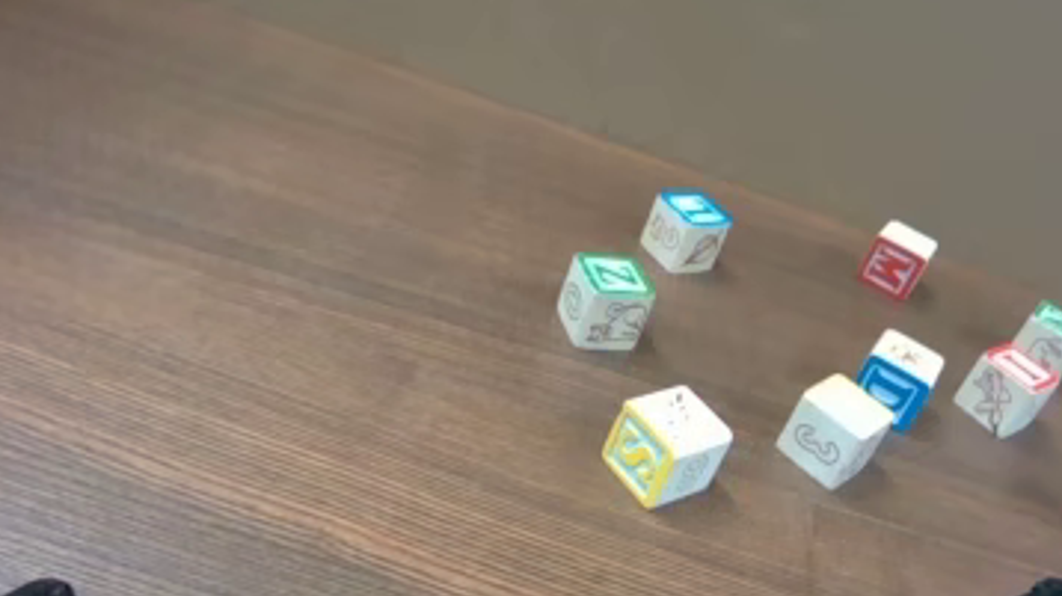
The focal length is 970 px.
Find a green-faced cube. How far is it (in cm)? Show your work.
Position in the image: (609, 289)
Edge pixels: (559, 300), (654, 300)
Size in the image = 654 - 559 = 95 px
Physical size ~ 4.1 cm
Distance = focal length * physical size / size in the image = 970 * 4.1 / 95 = 41.9 cm
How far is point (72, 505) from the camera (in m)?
0.275
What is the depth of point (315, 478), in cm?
31.1
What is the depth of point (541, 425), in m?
0.364
